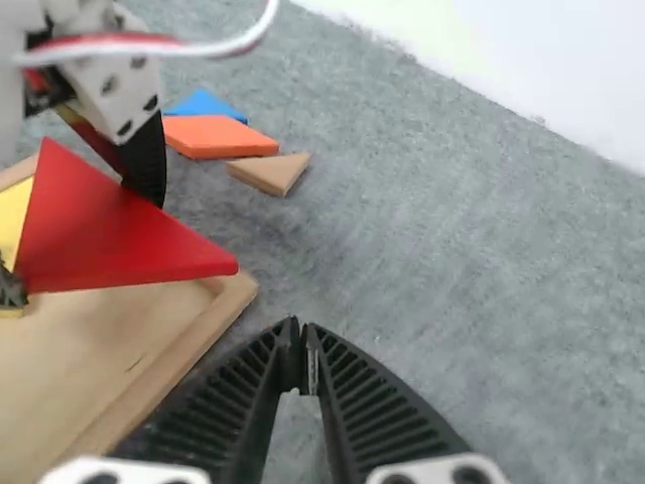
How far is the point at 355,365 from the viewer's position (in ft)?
0.34

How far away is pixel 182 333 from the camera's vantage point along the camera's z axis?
0.17m

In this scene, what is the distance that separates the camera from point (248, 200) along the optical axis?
23.2 cm

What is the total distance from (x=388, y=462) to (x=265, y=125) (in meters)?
0.23

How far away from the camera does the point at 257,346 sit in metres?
0.11

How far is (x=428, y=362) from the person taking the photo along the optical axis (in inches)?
7.85

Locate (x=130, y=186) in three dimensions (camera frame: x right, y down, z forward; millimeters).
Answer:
(-75, -21, 169)

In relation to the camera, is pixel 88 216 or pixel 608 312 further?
pixel 608 312

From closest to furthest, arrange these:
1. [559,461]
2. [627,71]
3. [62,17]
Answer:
[62,17] → [559,461] → [627,71]

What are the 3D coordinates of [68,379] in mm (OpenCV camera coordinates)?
(-92, 48, 160)

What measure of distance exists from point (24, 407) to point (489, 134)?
307mm

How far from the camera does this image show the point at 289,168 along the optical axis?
9.84 inches

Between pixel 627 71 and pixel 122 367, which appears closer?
pixel 122 367

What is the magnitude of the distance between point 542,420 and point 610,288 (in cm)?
10.1

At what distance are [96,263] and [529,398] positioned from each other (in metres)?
0.18

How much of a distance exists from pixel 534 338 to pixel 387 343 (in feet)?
0.25

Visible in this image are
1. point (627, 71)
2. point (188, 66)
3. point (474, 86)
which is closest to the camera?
point (188, 66)

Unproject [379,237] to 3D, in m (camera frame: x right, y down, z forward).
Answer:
(0.025, -0.003, 0.238)

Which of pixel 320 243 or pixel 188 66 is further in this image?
pixel 188 66

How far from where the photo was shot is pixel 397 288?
0.721 feet

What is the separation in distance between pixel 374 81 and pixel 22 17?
0.29 m

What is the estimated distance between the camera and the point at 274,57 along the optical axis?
0.32 meters

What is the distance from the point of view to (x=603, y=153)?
365mm
